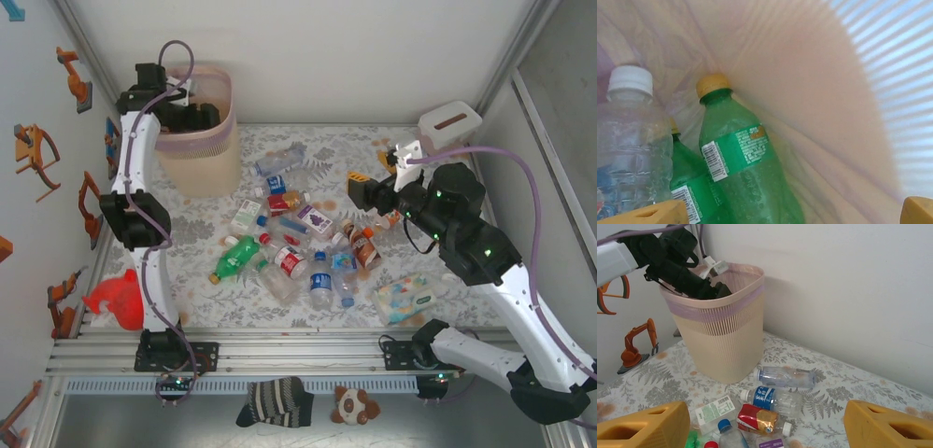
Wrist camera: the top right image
Query: What's the straight-line gap from fingertip to the bin seen at (847,82)?
Result: Something like 3.4in.
